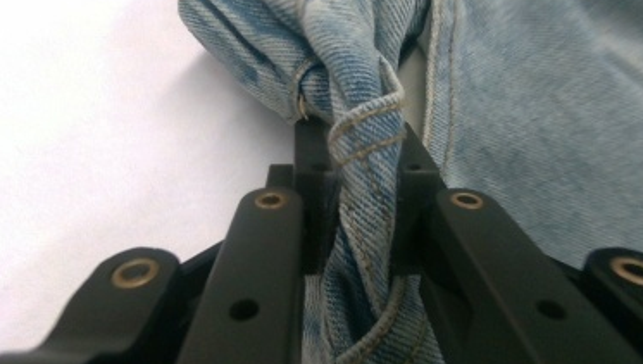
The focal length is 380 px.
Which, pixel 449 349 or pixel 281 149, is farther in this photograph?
pixel 281 149

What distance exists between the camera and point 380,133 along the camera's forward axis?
3.46 inches

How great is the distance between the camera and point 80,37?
12.1 cm

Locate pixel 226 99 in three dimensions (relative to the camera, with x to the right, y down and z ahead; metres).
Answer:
(-0.032, -0.028, 0.125)

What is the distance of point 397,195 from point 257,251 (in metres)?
0.036

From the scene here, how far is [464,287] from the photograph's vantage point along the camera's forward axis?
0.066 metres

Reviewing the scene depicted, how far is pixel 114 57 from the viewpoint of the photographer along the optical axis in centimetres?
12.2

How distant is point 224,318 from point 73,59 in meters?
0.110

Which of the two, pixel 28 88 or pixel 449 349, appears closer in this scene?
pixel 449 349

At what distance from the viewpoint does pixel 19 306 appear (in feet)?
0.317

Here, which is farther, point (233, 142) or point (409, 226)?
point (233, 142)

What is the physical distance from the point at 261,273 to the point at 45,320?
0.075 metres

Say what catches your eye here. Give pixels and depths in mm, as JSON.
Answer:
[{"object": "denim waistband", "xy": [362, 147], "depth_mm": 87}]

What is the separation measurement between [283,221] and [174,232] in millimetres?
51

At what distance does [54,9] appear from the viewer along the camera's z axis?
0.122 meters

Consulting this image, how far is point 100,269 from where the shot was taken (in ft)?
0.210

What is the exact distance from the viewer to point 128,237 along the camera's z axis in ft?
0.350

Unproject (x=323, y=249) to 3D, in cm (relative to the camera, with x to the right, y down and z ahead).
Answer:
(0.0, 1.6, 9.0)
